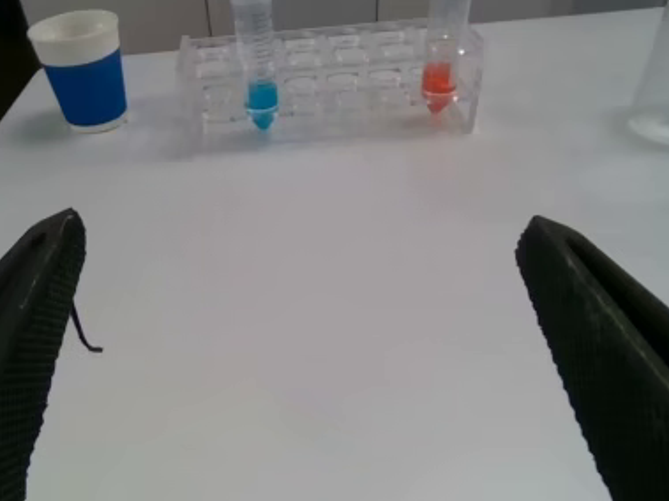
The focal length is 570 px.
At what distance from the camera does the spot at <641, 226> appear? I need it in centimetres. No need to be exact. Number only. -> 40
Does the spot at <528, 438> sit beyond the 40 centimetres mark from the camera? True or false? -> false
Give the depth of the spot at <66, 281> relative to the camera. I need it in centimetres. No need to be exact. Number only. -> 10
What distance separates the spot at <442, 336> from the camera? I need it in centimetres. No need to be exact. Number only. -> 32
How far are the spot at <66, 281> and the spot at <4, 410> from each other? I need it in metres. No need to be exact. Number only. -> 0.03
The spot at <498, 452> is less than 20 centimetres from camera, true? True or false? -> false
